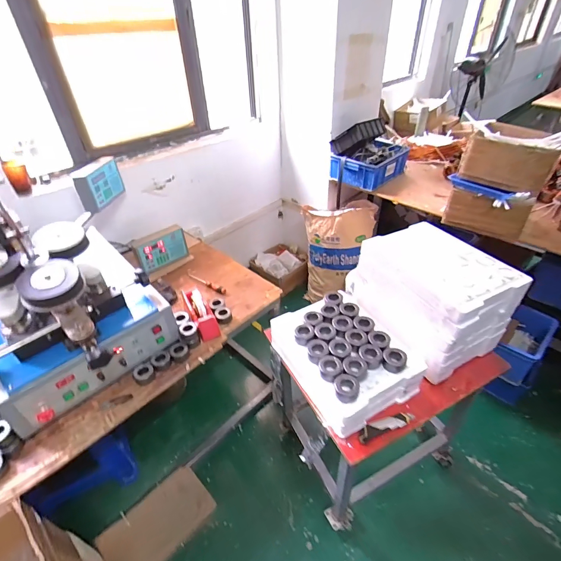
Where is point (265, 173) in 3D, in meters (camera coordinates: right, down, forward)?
(-0.091, -0.668, 2.102)

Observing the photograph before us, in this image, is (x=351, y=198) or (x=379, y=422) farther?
(x=351, y=198)

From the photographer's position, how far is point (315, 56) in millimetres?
1645

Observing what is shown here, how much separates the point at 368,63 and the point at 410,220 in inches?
42.11

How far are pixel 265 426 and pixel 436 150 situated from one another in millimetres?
1822

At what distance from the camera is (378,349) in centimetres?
91.2

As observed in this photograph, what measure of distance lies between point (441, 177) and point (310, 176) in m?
0.730

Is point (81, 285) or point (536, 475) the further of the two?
point (536, 475)

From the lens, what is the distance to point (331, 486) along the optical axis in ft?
3.955

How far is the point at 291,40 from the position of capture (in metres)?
1.681

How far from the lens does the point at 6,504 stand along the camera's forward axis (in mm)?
808

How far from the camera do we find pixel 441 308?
0.853 m

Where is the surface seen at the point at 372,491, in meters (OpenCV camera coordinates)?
(0.358, 0.819, 1.303)

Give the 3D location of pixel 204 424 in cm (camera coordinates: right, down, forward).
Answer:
(-36.6, 69.3, 162.2)

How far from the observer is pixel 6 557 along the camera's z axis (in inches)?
34.54

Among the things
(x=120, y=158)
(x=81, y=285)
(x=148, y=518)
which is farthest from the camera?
(x=120, y=158)

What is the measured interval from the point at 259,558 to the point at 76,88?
6.350 feet

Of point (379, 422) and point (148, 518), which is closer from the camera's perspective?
point (379, 422)

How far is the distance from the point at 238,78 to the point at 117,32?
614 mm

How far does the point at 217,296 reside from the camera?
1362mm

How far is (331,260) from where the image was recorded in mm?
1950

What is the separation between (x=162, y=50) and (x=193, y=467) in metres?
1.826

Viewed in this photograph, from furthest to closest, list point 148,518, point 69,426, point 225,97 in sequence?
point 225,97 > point 148,518 > point 69,426
